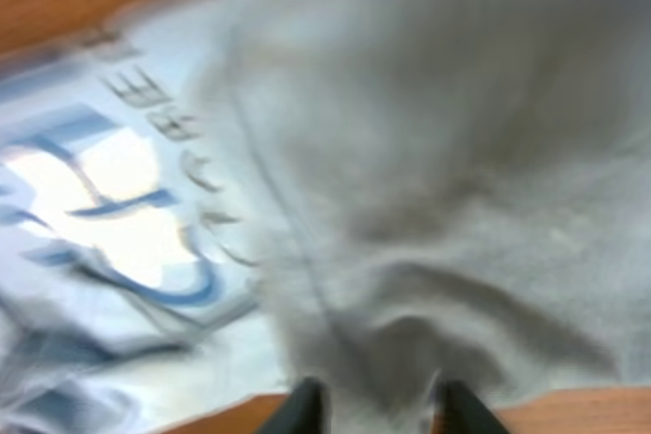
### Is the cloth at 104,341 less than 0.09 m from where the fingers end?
No.

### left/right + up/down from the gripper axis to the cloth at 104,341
0.142 m to the left, 0.075 m down.

